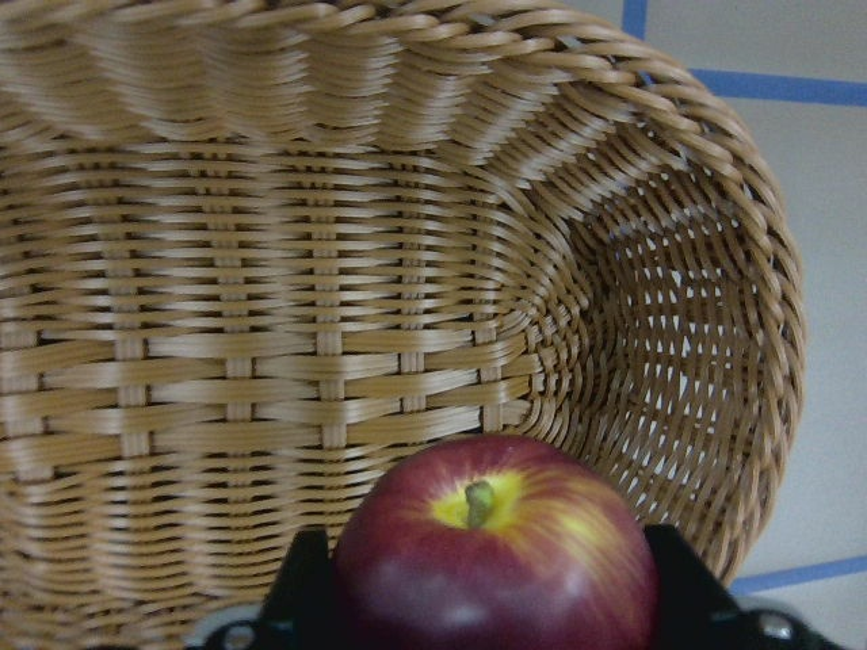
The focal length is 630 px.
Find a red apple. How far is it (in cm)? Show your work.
Pixel: (492, 542)
Edges: (337, 542), (645, 542)
Size in pixels = 645 - 337 = 308 px
Real size ~ 6.9 cm
Depth = focal length * real size / size in pixels = 630 * 6.9 / 308 = 14.1 cm
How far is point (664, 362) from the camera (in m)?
0.249
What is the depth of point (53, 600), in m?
0.218
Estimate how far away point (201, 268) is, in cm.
21.1
